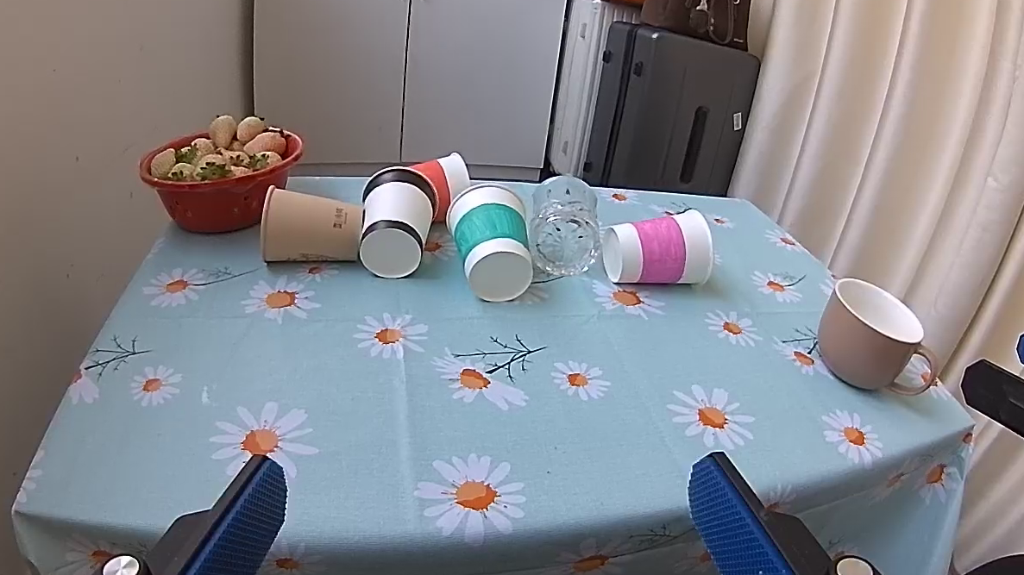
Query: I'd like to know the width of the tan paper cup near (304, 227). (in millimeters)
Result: roughly 58 mm
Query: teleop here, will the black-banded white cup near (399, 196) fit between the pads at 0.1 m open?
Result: yes
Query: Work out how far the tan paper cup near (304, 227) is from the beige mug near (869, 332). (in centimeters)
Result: roughly 49.2 cm
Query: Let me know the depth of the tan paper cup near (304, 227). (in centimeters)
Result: roughly 43.9 cm
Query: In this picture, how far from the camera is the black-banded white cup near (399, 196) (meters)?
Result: roughly 0.469 m
